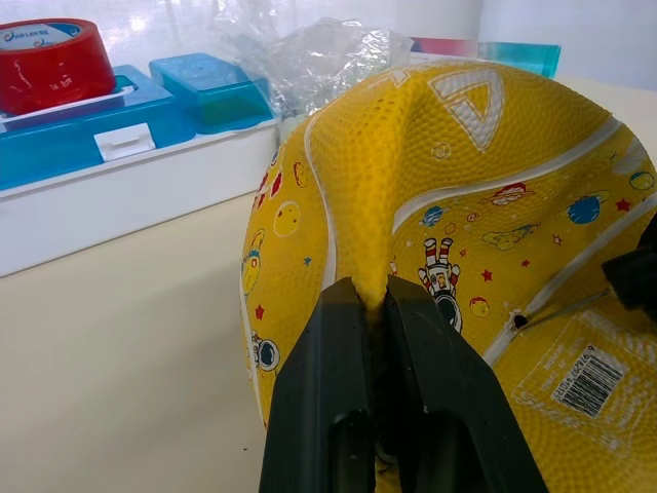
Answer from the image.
How far does the camera sit from the barcode label seen at (593, 375), in cm?
Answer:
about 14 centimeters
